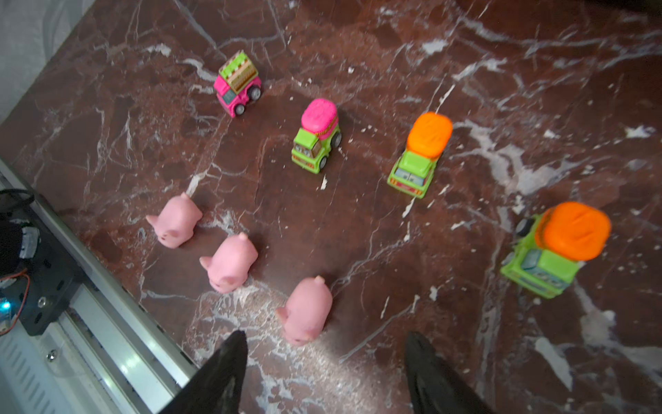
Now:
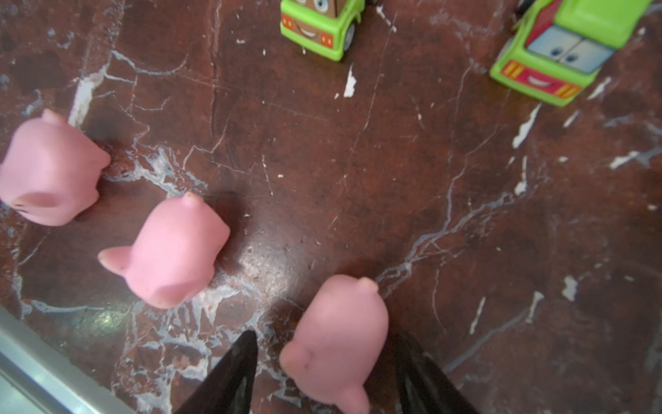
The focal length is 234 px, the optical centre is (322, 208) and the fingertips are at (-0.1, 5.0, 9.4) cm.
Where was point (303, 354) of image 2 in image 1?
[286, 313]
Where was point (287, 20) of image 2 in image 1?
[294, 155]
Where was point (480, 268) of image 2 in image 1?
[386, 280]
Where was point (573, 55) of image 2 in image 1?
[411, 178]
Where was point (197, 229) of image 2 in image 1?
[244, 250]
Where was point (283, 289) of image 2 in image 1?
[282, 288]
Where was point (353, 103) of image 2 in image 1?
[324, 192]
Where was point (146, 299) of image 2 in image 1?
[215, 283]
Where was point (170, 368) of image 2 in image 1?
[216, 333]
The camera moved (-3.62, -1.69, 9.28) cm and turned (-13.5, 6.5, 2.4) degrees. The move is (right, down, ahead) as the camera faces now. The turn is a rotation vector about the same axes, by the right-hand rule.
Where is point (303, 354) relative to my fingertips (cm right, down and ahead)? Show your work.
Match in image 1: (286, 313)
Lens distortion: small
Without the rotation = (286, 313) rotated by (13.5, -6.5, -2.4) degrees = (265, 255)
Disparity in y = 255 - 354 = -99 px
Pixels from centre = 255 - 208 = 47 px
Depth = (focal length · move down - pixels from centre · move ahead) / disparity = (234 · (-1.69) - 47 · 9.28) / (-99) = (-395.46 - 436.16) / (-99) = -831.62 / (-99) = 8.4 cm
Right of the camera ≈ -0.7 cm
Down from the camera ≈ 4.9 cm
Offset = (right, down, depth) - fingertips = (-0.7, 4.9, 8.4) - (-0.1, 5.0, 9.4) = (-0.6, -0.1, -1.0) cm
Between the fingers? yes
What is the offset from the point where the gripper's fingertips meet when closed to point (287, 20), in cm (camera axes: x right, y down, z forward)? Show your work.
Match in image 1: (294, 155)
Lens distortion: small
Without the rotation = (294, 155) rotated by (13.5, -6.5, -2.4) degrees = (259, 93)
Disparity in y = 93 - 20 = 73 px
Pixels from centre = 93 - 208 = -115 px
Depth = (focal length · move down - pixels from centre · move ahead) / disparity = (234 · (-1.69) - (-115) · 9.28) / 73 = (-395.46 - (-1067.2)) / 73 = 671.74 / 73 = 9.2 cm
Right of the camera ≈ -1.4 cm
Down from the camera ≈ -7.0 cm
Offset = (right, down, depth) - fingertips = (-1.4, -7.0, 9.2) - (-0.1, 5.0, 9.4) = (-1.3, -12.0, -0.2) cm
Between the fingers? no
